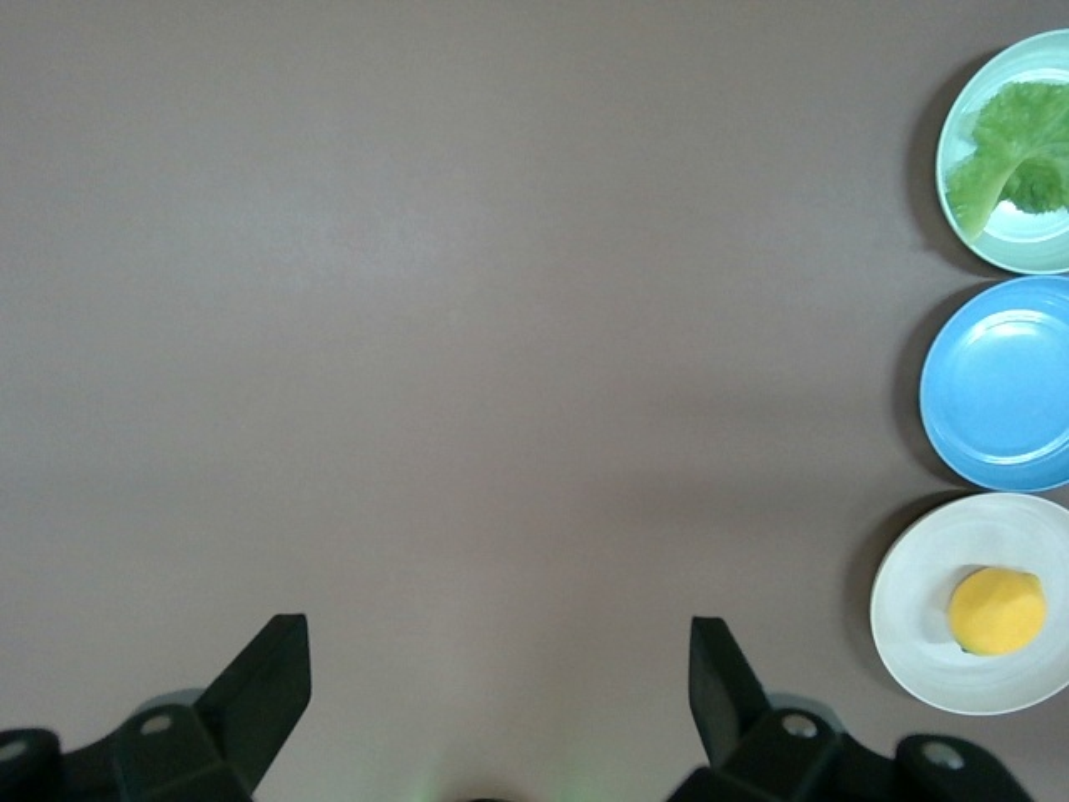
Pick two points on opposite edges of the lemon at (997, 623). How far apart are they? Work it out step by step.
Actual span ≈ 7.9 cm
Endpoints: (997, 568), (997, 655)
Span in the image = 655 - 568 = 87 px
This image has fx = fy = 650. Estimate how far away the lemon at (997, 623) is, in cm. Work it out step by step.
Depth = focal length · actual span / span in the image = 650 · 7.9 / 87 = 59.0 cm
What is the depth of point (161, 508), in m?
0.64
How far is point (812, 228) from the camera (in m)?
0.59
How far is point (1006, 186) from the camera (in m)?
0.56
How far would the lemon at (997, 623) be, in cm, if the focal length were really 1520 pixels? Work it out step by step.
Depth = focal length · actual span / span in the image = 1520 · 7.9 / 87 = 138.0 cm
